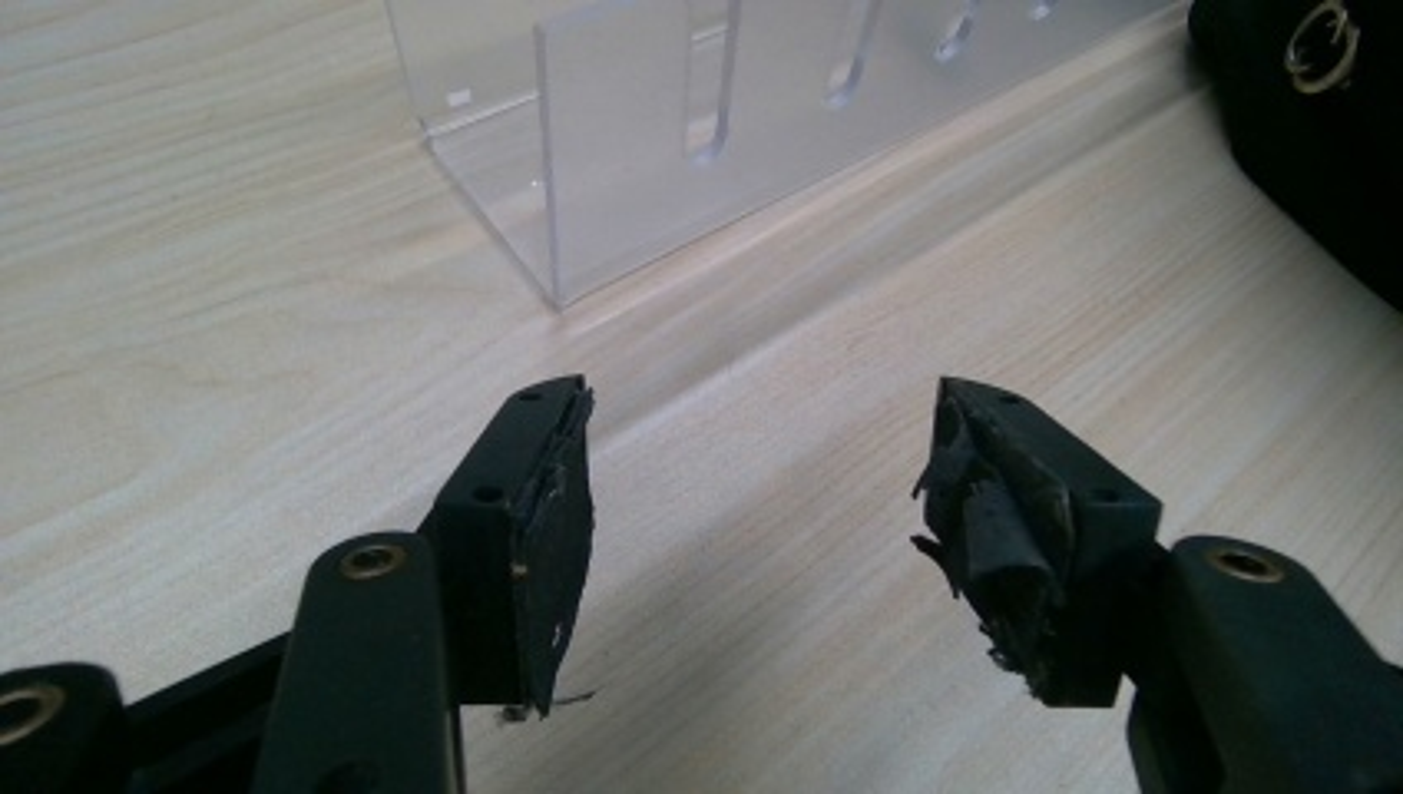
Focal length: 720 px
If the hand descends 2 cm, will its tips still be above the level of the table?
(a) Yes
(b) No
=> a
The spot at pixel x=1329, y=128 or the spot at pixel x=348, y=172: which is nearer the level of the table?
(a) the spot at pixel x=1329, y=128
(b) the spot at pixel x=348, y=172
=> b
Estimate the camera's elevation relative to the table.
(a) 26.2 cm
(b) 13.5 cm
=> b
